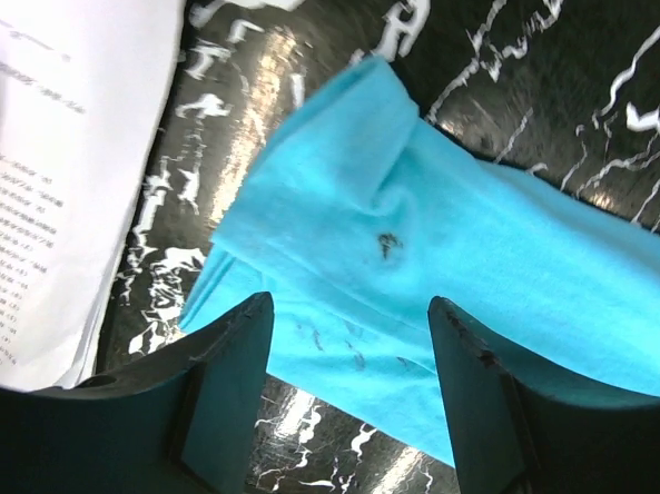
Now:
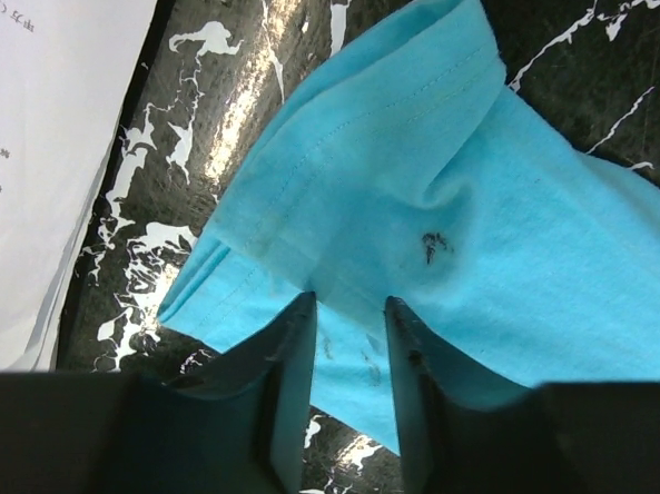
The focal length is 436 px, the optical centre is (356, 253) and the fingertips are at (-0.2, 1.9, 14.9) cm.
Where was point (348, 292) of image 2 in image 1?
[326, 286]
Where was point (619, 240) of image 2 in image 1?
[529, 227]
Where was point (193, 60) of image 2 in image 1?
[196, 122]
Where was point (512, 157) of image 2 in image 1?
[434, 170]
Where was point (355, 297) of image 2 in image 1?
[334, 292]
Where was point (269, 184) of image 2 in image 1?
[257, 204]
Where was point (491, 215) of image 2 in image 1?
[428, 215]
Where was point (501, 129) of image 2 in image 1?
[422, 150]
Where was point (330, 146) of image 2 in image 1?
[299, 173]
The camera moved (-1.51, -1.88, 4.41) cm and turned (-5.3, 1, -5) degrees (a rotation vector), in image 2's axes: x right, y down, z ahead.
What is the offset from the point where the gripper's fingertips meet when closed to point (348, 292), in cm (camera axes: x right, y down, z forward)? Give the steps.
Same point in image 1: (326, 286)
Lens distortion: small
With the camera's turn undone = (326, 286) rotated by (5.3, -1, 5) degrees = (317, 243)
Parallax in y = 243 - 292 = -49 px
Pixels from centre = 243 - 253 = -10 px
Depth = (focal length * move down - pixels from centre * move ahead) / parallax = (436 * (-1.88) - (-10) * 4.41) / (-49) = (-819.68 - (-44.1)) / (-49) = -775.58 / (-49) = 15.8 cm
Right of the camera = (x - centre x) * depth / focal length = (348 - 356) * 15.8 / 436 = -0.3 cm
Down from the camera = (y - centre y) * depth / focal length = (292 - 253) * 15.8 / 436 = 1.4 cm
Offset = (right, down, depth) - fingertips = (-0.3, 1.4, 15.8) - (-0.2, 1.9, 14.9) = (-0.1, -0.5, 0.9) cm
Between the fingers? maybe
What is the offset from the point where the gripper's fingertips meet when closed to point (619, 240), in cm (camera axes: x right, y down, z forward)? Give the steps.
Same point in image 1: (529, 227)
Lens distortion: small
With the camera's turn undone = (529, 227) rotated by (5.3, -1, 5) degrees = (525, 202)
Parallax in x = 525 - 619 = -94 px
Pixels from centre = 525 - 356 = 169 px
Depth = (focal length * move right - pixels from centre * move ahead) / parallax = (436 * (-1.51) - 169 * 4.41) / (-94) = (-658.36 - 745.29) / (-94) = -1403.65 / (-94) = 14.9 cm
Right of the camera = (x - centre x) * depth / focal length = (619 - 356) * 14.9 / 436 = 9.0 cm
Down from the camera = (y - centre y) * depth / focal length = (240 - 253) * 14.9 / 436 = -0.4 cm
Offset = (right, down, depth) - fingertips = (9.0, -0.4, 14.9) - (-0.2, 1.9, 14.9) = (9.2, -2.3, 0.0) cm
Between the fingers? no
